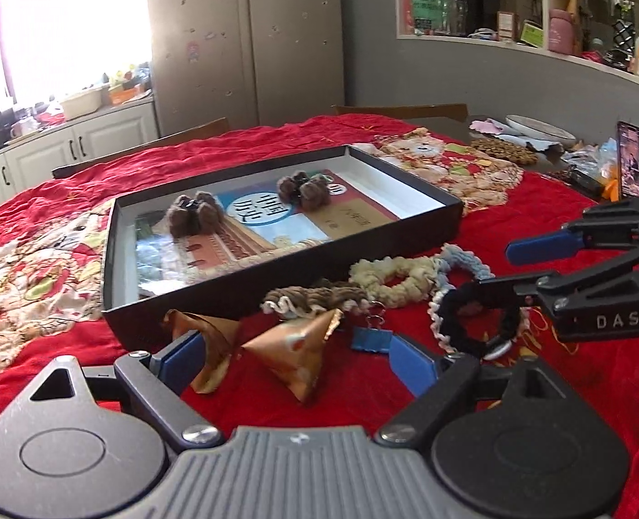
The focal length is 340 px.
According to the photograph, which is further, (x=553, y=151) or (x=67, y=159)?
(x=67, y=159)

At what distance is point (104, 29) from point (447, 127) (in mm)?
2062

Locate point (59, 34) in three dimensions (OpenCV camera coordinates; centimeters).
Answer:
(-159.6, -140.1, 127.5)

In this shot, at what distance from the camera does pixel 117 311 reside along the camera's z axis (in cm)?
19.0

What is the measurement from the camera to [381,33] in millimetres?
1296

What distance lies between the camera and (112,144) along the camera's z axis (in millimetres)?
1477

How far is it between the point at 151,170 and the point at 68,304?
32.7 cm

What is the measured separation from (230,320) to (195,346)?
89 mm

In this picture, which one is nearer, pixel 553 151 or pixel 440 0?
pixel 553 151

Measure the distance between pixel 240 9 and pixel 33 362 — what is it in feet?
4.96

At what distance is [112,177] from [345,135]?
1.449 feet

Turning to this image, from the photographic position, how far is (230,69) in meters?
1.28

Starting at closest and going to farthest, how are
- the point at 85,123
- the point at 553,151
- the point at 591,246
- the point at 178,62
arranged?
the point at 591,246, the point at 553,151, the point at 178,62, the point at 85,123

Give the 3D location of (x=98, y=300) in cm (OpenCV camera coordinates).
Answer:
(-19.5, 3.8, 25.4)

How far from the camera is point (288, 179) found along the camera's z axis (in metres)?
0.37

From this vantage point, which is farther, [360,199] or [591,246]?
[360,199]

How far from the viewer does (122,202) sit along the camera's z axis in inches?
13.79

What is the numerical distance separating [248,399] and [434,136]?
0.59 metres

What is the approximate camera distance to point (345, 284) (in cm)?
24.6

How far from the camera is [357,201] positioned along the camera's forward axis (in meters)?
0.38

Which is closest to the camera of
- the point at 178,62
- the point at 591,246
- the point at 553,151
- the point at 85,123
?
the point at 591,246

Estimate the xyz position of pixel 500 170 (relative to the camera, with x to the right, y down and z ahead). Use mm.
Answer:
(301, -144, 491)

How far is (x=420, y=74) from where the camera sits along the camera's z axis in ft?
3.97
